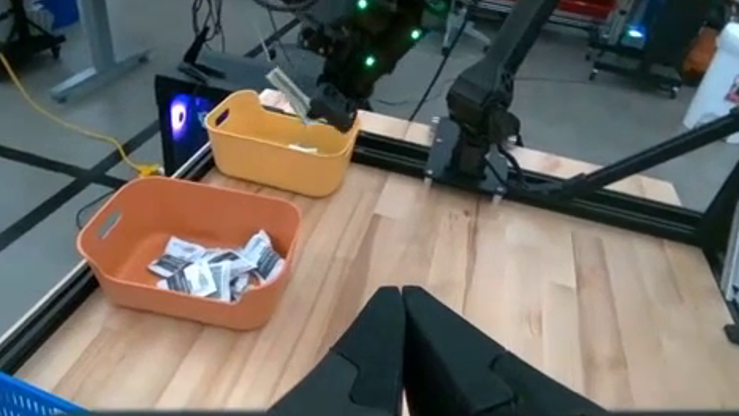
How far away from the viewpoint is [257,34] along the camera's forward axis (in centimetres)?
324.5

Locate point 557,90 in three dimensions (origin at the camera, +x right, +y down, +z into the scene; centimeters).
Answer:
(126.0, -78.4, 348.5)

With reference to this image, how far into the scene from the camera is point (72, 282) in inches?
20.23

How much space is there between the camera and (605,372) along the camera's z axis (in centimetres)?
54.3

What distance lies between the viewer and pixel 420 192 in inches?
30.36

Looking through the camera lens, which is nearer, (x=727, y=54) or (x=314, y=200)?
(x=314, y=200)

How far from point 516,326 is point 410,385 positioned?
1.718ft

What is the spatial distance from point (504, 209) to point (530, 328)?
23.1 centimetres

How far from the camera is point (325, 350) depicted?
51.3 cm

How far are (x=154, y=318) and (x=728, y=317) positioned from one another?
2.245 feet

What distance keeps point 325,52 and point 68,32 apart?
126.33 inches

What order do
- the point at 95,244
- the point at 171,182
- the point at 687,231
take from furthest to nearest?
the point at 687,231 → the point at 171,182 → the point at 95,244

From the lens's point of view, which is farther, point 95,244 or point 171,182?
point 171,182

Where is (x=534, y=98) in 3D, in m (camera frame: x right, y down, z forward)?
(1.044, -0.693, 3.303)

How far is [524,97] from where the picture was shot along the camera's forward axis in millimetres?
3307

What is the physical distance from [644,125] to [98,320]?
3416 mm

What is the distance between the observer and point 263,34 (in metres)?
3.26

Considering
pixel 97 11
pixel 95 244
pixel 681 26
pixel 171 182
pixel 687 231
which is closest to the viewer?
pixel 95 244

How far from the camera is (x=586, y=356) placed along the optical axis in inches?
21.89

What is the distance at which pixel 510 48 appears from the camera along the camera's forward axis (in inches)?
27.57

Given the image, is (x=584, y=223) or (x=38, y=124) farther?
(x=38, y=124)

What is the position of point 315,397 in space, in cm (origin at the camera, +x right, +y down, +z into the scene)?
(-0.6, 2.3, 6.0)

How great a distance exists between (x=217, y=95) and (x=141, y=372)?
101.1 centimetres
